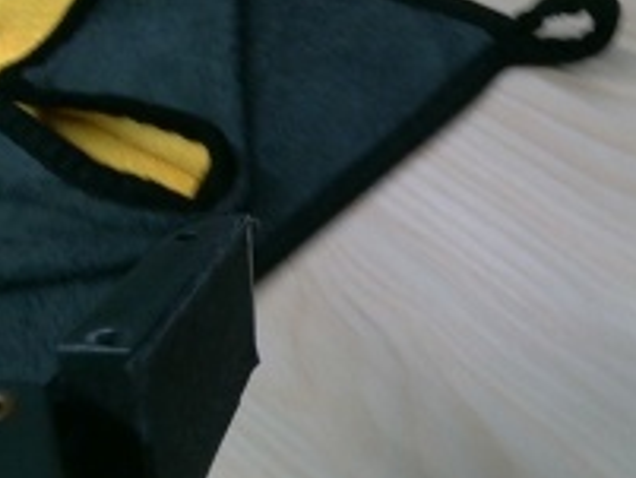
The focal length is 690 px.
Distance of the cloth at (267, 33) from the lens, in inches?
10.5 inches, roughly.
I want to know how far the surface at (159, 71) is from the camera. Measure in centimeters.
The camera is 26.0 centimeters from the surface at (159, 71).
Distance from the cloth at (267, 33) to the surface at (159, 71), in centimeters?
My estimate is 4.2 centimeters.
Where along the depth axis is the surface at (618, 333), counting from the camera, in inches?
6.8 inches or so.
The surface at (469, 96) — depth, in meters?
I'd estimate 0.231 meters.
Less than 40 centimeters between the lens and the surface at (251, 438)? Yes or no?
Yes.
